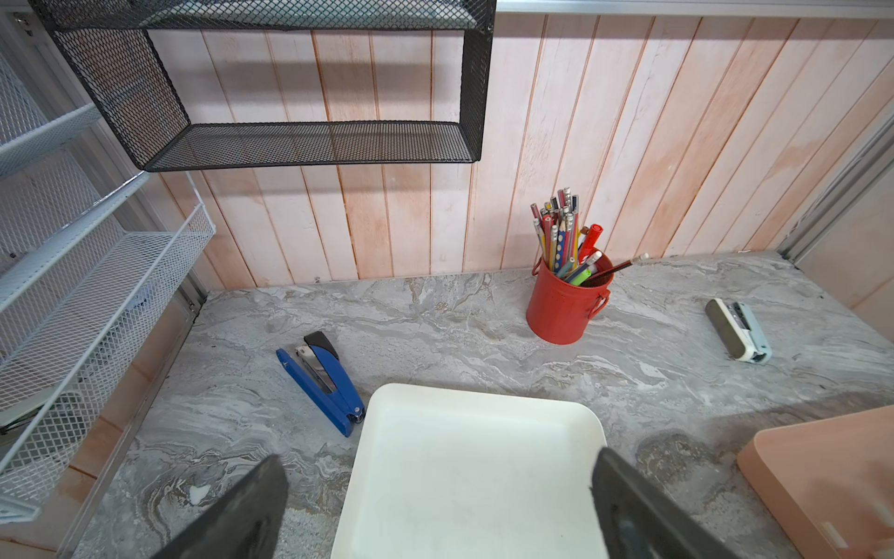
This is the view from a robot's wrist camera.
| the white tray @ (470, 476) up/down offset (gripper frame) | down by 9.6 inches |
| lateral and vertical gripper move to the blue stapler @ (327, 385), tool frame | left by 5.5 inches; down by 7.7 inches |
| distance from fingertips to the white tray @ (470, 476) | 11.5 inches |
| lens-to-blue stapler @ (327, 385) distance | 15.6 inches |
